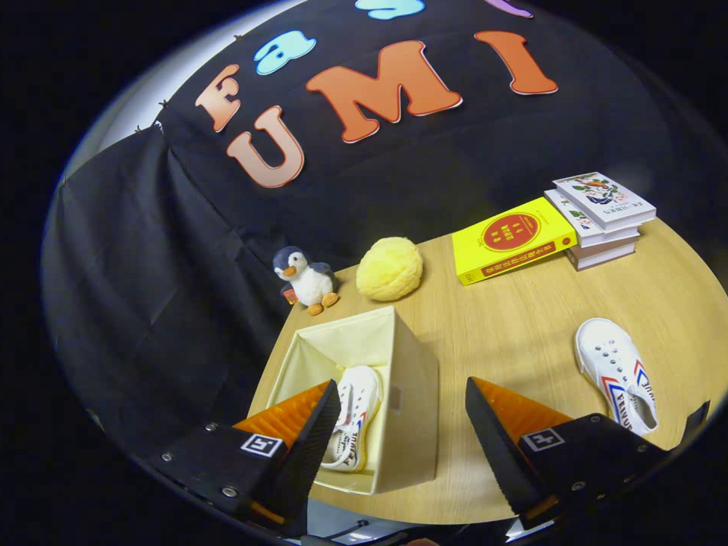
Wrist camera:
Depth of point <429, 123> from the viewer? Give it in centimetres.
It's about 54.9 centimetres away.

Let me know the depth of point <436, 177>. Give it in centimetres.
The depth is 66.5 centimetres.

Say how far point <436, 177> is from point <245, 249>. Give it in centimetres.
Somewhere around 87.5 centimetres.

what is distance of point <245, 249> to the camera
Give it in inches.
41.7 inches or so.

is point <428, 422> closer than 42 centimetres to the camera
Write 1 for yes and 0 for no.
1

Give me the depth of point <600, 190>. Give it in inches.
It's roughly 13.8 inches from the lens.

